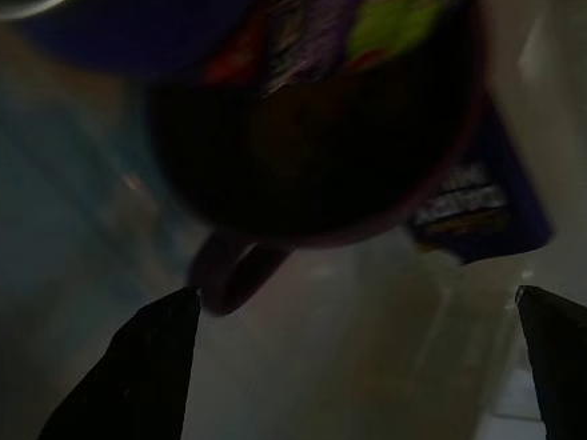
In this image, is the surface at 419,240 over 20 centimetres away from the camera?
Yes.

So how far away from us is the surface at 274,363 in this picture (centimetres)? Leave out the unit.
24.0

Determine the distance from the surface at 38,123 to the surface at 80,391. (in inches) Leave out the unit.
4.6

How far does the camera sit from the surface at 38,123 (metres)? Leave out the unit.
0.168

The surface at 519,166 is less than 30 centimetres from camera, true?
Yes.

